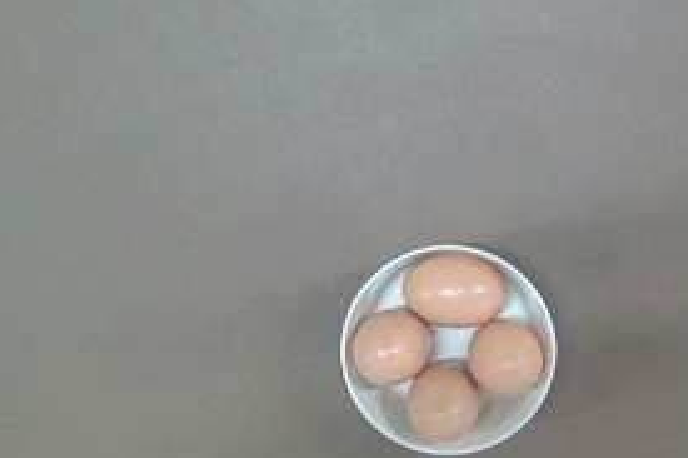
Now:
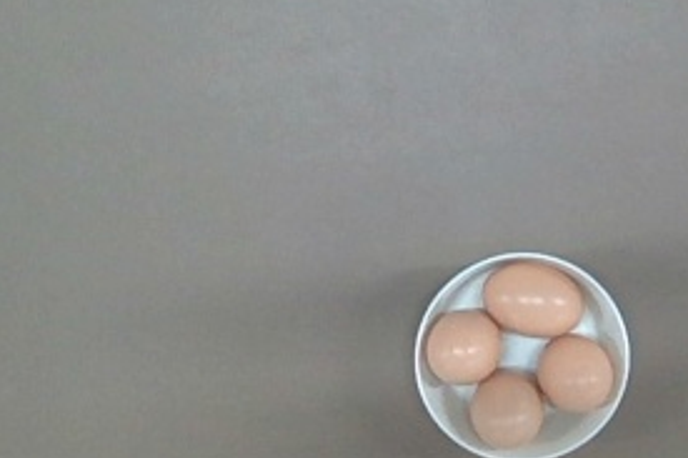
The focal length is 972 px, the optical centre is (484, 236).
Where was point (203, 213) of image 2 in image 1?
[123, 250]
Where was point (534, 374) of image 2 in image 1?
[465, 364]
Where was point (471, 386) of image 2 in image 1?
[405, 384]
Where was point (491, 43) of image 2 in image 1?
[379, 41]
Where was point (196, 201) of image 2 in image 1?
[113, 239]
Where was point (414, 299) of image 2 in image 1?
[341, 305]
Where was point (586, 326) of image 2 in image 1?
[513, 310]
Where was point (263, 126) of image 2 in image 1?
[168, 156]
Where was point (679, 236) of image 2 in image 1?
[596, 207]
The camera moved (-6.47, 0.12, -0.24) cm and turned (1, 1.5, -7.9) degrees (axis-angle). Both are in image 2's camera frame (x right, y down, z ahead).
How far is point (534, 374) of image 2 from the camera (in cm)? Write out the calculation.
In image 1: (465, 364)
Lens distortion: small
Corrected for the turn = (465, 364) rotated by (-1, -1.5, 7.9) degrees = (421, 376)
Parallax in x = 421 - 534 = -113 px
Pixels from centre = 421 - 484 = -63 px
Depth = (focal length * move right - pixels from centre * move ahead) / parallax = (972 * (-6.47) - (-63) * (-0.24)) / (-113) = (-6288.84 - 15.12) / (-113) = -6303.96 / (-113) = 55.8 cm
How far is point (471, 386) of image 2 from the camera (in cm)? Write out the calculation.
In image 1: (405, 384)
Lens distortion: small
Corrected for the turn = (405, 384) rotated by (-1, -1.5, 7.9) degrees = (358, 388)
Parallax in x = 358 - 471 = -113 px
Pixels from centre = 358 - 484 = -126 px
Depth = (focal length * move right - pixels from centre * move ahead) / parallax = (972 * (-6.47) - (-126) * (-0.24)) / (-113) = (-6288.84 - 30.24) / (-113) = -6319.08 / (-113) = 55.9 cm
